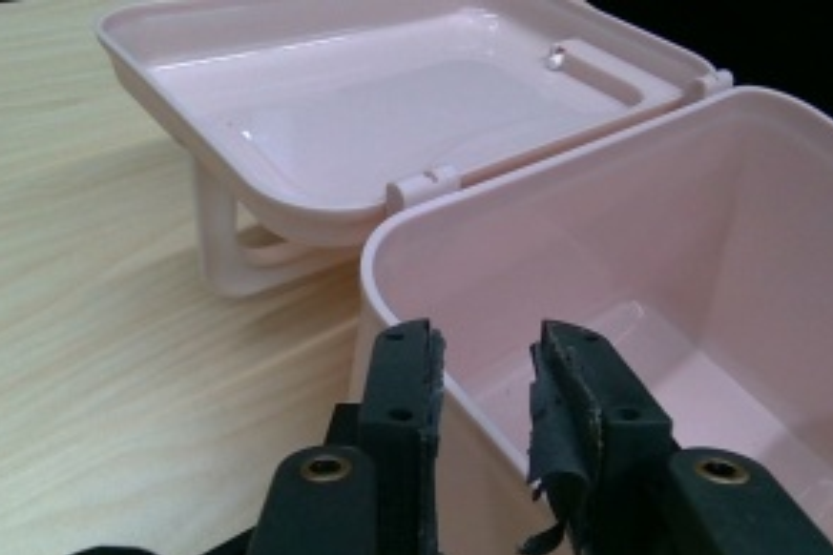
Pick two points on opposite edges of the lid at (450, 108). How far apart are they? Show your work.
Real size ≈ 19.1 cm
Edge pixels: (150, 108), (665, 108)
Size in the image = 665 - 150 = 515 px
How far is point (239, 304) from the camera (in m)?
0.288
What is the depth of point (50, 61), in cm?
36.7
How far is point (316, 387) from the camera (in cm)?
27.1
